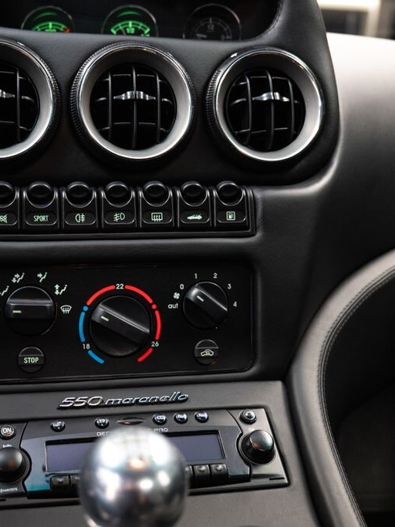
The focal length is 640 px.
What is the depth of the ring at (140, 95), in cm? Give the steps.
Endpoints: (70, 103), (194, 103)
True size ≈ 9.0 cm
Size in pixels = 194 − 70 = 124 px
Distance from the camera = focal length × true size ÷ size in pixels = 640 × 9.0 ÷ 124 = 46.5 cm
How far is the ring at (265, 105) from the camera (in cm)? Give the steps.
Endpoints: (206, 105), (324, 105)
True size ≈ 8.8 cm
Size in pixels = 324 − 206 = 118 px
Distance from the camera = focal length × true size ÷ size in pixels = 640 × 8.8 ÷ 118 = 47.7 cm
